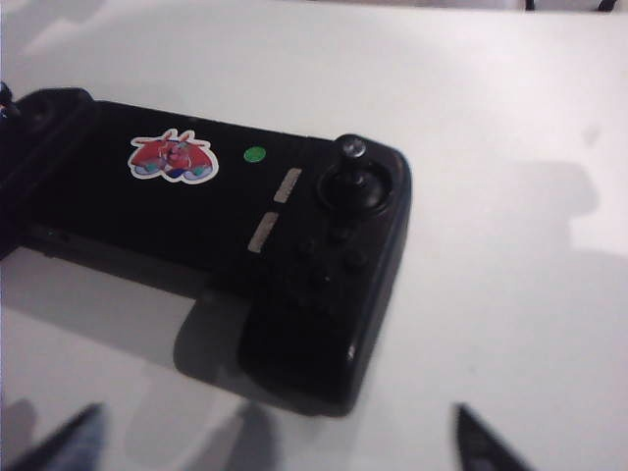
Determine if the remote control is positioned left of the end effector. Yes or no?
yes
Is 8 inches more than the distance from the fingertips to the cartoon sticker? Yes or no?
yes
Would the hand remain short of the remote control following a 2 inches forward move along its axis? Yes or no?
yes
